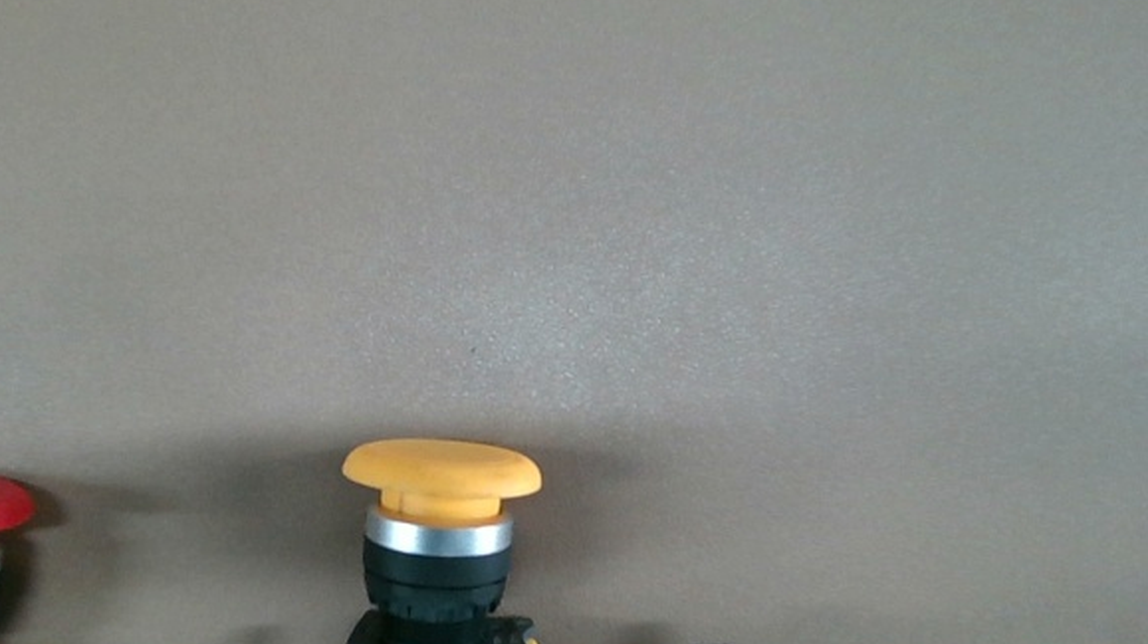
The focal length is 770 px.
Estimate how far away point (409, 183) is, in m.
0.172
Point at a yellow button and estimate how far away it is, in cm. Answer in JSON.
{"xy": [431, 480], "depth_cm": 15.1}
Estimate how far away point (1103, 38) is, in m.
0.175
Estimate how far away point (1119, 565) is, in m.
0.173
